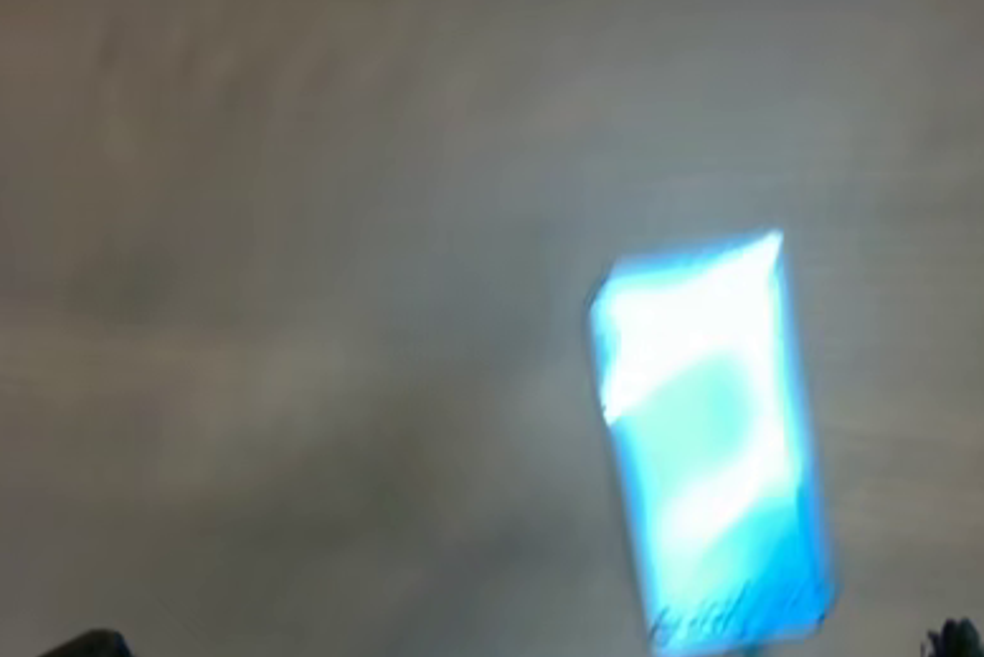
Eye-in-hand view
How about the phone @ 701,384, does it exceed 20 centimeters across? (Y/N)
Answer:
N
